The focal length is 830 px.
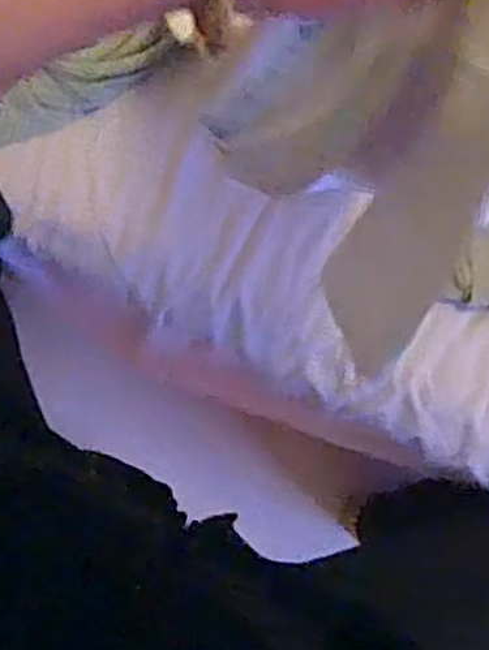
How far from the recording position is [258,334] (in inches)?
24.99

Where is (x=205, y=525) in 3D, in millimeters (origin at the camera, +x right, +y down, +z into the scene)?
(-28, 137, 582)

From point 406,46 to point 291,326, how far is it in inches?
13.74

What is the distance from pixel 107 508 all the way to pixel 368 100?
1.084ft

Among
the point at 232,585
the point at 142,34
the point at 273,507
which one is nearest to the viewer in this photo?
the point at 232,585

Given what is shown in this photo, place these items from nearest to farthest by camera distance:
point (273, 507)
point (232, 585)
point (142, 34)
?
point (232, 585), point (142, 34), point (273, 507)

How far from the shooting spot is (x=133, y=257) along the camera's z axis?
0.630 meters

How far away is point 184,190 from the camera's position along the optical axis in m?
0.626

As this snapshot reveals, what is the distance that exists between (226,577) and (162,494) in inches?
2.77

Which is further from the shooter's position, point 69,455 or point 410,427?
point 410,427

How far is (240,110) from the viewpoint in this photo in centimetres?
32.0

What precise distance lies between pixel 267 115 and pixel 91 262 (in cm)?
34.2

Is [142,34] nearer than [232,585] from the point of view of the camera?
No

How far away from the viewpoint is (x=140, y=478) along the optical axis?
579 mm

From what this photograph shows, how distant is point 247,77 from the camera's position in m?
0.309

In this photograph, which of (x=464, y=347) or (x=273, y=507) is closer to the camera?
(x=464, y=347)

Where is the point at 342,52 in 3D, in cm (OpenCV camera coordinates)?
(3.5, -9.9, 30.2)

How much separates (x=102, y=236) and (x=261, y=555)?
0.845ft

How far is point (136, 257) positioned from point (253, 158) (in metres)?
0.303

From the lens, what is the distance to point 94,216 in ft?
2.060

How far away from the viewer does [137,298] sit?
64.3cm

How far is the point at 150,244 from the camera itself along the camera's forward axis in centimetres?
62.9

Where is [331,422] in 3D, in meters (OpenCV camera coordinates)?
(0.070, 0.080, 0.710)
